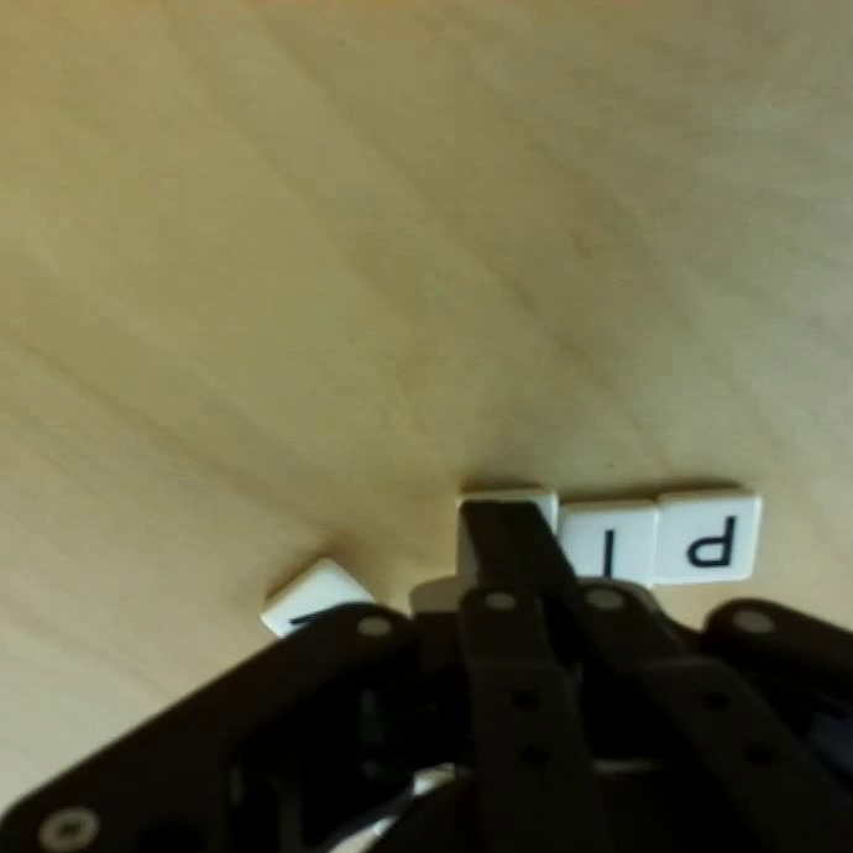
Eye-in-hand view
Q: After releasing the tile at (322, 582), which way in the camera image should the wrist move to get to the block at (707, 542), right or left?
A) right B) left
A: A
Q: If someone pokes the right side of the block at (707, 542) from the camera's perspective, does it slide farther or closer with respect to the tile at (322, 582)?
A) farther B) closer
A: B
